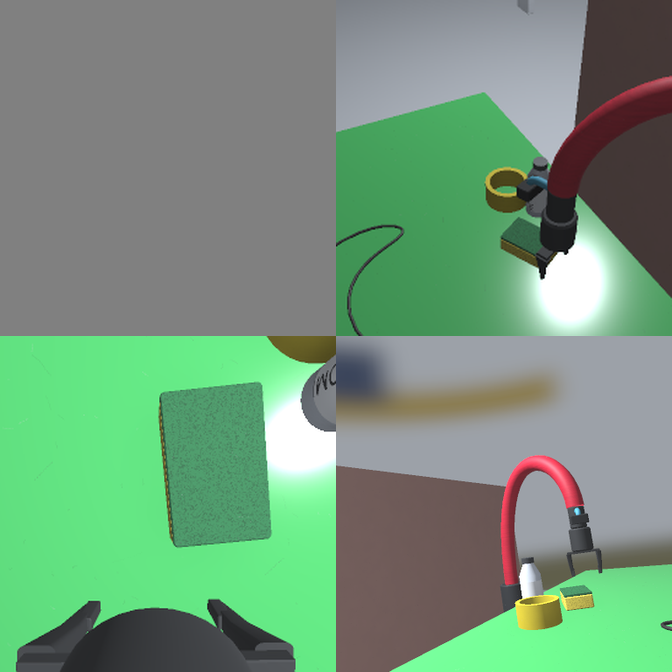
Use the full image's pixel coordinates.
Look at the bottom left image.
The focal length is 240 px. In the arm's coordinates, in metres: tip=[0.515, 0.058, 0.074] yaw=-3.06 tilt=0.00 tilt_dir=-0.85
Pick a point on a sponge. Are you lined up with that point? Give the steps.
Sponge: at (215, 464)
Where the gripper would land: (153, 576)
Gap right in the image: about 0.041 m
Gap up in the image: about 0.087 m
Image right, in the arm's axes = (cos(yaw), sin(yaw)) = (cos(-3.06), sin(-3.06)) = (-0.997, -0.082)
Image up, in the arm's axes = (-sin(yaw), cos(yaw)) = (0.082, -0.997)
Move = gap right * image right + gap up * image up = 0.041 * (-0.997, -0.082) + 0.087 * (0.082, -0.997) = (-0.034, -0.090) m
New position = tip + move = (0.515, 0.058) + (-0.034, -0.090) = (0.481, -0.032) m
Length of the move = sqrt((-0.034)^2 + (-0.090)^2) = 0.096 m
Lined up (within 0.02 m)? 0.096 >= 0.02, so no
